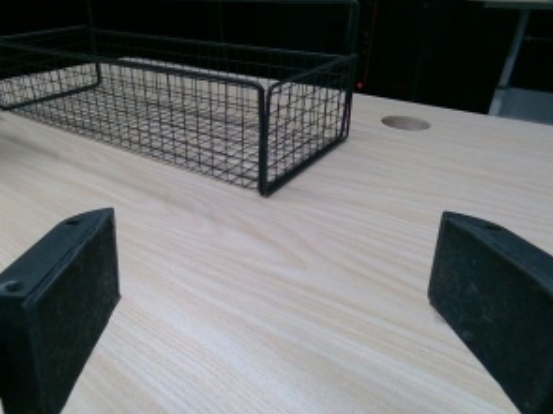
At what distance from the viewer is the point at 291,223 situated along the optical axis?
0.261m

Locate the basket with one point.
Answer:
(184, 92)

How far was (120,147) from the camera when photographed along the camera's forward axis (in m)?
0.360

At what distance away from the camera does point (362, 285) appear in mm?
213

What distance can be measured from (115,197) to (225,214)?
0.270ft

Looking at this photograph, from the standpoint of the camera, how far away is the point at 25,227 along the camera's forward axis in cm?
24.1

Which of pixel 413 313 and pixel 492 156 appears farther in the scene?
pixel 492 156

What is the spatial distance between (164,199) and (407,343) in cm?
17.9

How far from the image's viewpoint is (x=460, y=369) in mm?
172

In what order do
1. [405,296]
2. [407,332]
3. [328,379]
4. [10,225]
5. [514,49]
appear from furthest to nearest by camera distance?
[514,49] → [10,225] → [405,296] → [407,332] → [328,379]

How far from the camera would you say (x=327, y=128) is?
395 mm

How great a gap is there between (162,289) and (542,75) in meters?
2.349

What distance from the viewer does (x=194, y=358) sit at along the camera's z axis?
16.7cm

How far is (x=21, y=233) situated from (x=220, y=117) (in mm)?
256

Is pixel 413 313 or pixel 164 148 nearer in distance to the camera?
pixel 413 313

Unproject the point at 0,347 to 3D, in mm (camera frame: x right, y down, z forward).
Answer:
(-43, 22, 60)

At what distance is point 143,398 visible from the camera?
0.150 m

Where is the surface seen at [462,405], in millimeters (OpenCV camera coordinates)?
(68, 73, 158)
